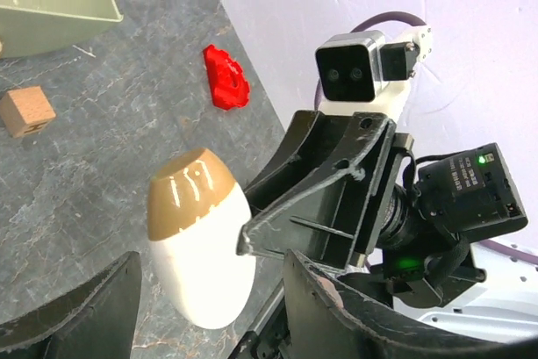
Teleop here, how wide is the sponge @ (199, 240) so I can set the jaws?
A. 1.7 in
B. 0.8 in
A

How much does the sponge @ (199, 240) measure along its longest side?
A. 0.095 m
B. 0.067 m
A

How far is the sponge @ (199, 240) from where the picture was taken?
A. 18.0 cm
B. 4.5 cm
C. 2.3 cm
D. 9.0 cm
A

